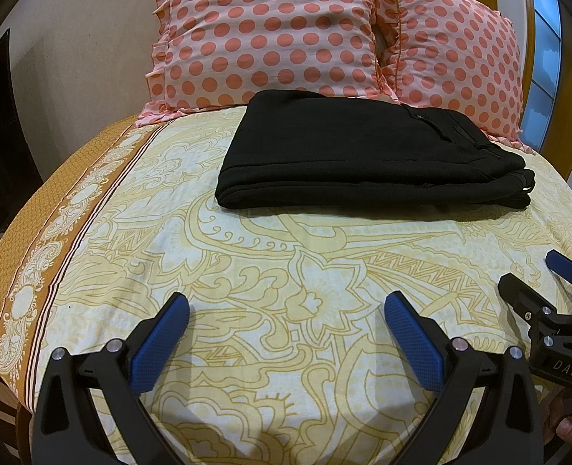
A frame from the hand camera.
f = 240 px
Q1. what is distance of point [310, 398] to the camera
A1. 8.5 centimetres

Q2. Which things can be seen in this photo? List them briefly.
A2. Bed, patterned bedsheet, pillows, folded black garment, gripper jaws

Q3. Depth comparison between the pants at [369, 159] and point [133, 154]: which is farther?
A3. point [133, 154]

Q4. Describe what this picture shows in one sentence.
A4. A folded black garment lies on a bed with a yellow patterned sheet, with polka-dot pillows behind it and gripper jaws with blue pads in the foreground.

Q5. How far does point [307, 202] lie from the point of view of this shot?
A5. 16.5 centimetres

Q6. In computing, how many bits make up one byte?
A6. Eight bits

